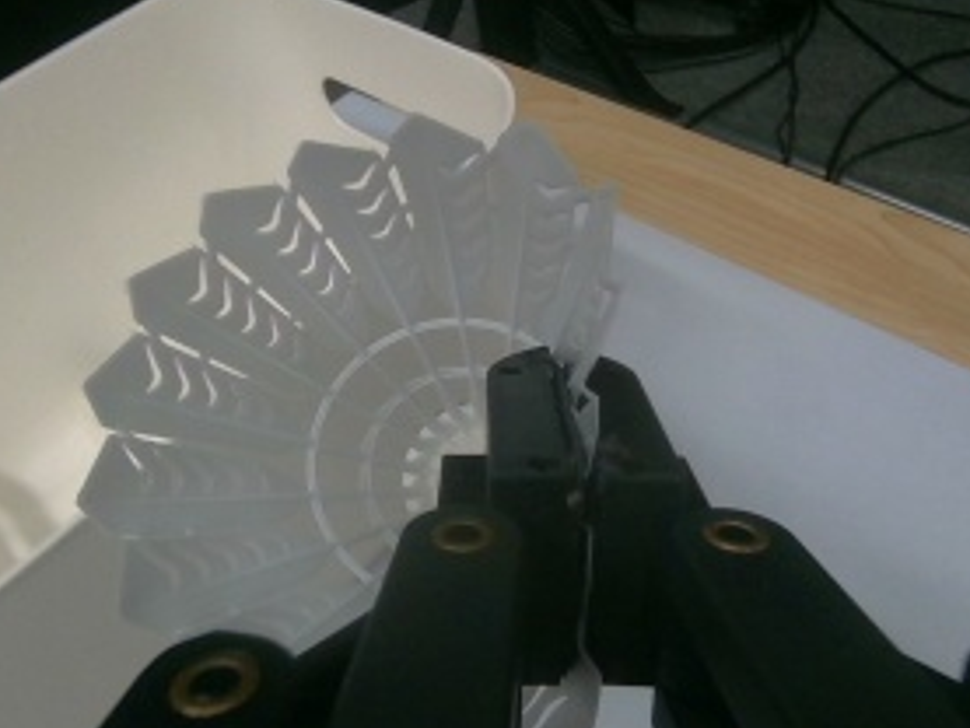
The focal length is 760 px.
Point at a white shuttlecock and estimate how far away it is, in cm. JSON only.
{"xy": [285, 397], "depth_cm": 16.0}
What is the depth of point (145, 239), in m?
0.35
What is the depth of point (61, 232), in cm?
31.8
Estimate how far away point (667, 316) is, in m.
0.36
